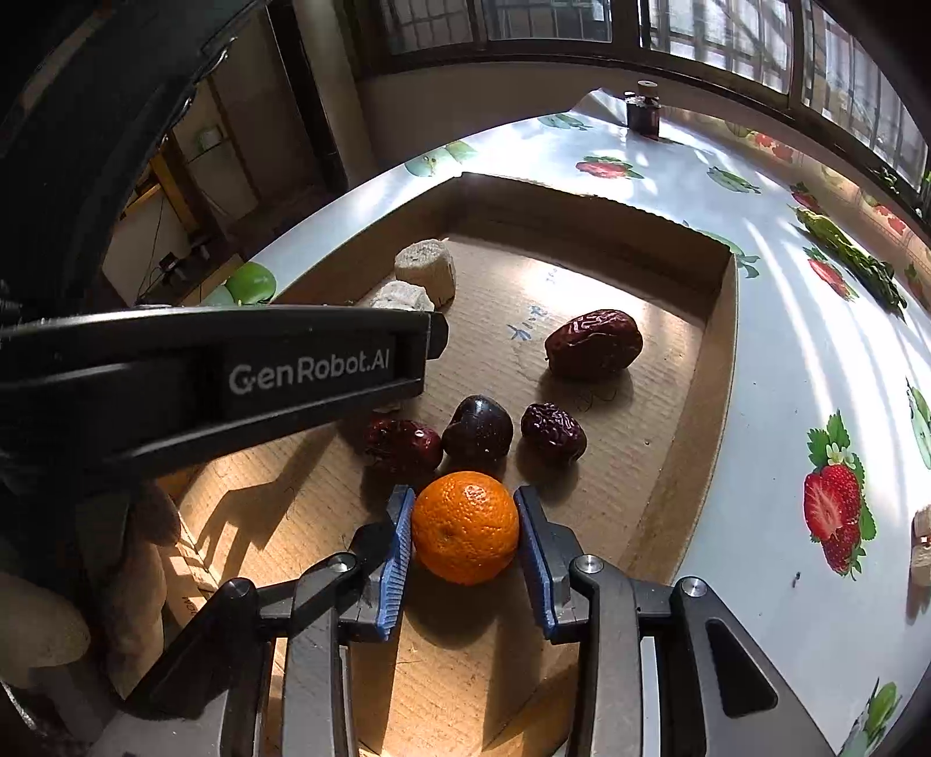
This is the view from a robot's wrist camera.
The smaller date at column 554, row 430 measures 0.03 metres across.
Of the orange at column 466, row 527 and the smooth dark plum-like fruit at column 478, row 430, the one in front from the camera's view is the orange.
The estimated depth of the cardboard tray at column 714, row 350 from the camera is 0.13 metres.
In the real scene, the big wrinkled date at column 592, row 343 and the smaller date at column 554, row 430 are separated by 0.04 metres, point to point.
